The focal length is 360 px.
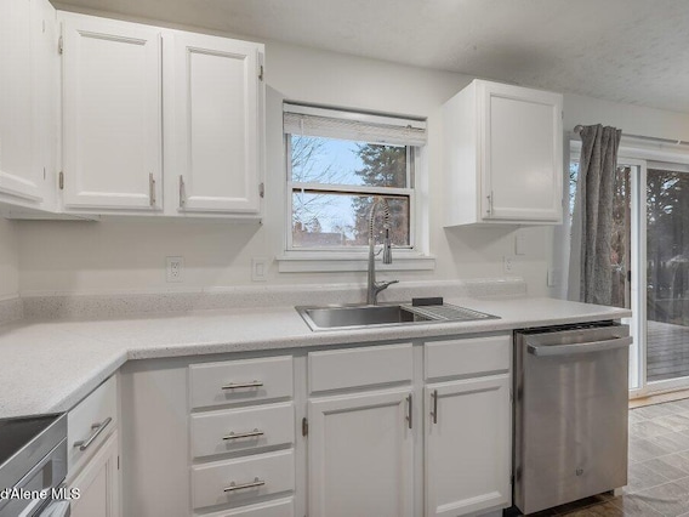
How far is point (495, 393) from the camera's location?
1567mm

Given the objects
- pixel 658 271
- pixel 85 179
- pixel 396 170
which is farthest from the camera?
pixel 658 271

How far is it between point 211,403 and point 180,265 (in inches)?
32.5

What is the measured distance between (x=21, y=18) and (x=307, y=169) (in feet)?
4.25

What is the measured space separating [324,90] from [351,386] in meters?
1.59

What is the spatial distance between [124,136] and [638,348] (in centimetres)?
386

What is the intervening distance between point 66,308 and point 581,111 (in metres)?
3.46

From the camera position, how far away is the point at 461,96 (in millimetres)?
2050

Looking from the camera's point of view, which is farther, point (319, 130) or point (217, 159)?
point (319, 130)

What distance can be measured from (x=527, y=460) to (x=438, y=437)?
0.45 m

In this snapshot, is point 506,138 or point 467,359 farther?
point 506,138

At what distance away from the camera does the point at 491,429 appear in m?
1.56

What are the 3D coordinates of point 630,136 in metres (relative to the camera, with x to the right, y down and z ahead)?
(2.20, -0.94, 2.77)

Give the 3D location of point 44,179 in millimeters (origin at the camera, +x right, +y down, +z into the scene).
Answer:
(-1091, -289, 1279)

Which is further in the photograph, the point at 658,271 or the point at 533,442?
the point at 658,271

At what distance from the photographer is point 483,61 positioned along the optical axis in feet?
7.12

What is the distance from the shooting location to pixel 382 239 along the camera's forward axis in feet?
7.22

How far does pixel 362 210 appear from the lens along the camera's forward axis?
7.28ft

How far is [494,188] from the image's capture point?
6.43 feet

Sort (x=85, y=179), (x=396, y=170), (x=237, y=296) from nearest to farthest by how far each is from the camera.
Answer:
(x=85, y=179)
(x=237, y=296)
(x=396, y=170)

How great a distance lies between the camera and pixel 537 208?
205cm

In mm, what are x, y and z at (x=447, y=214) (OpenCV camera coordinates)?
(633, -275, 2208)

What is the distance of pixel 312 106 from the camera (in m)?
2.02
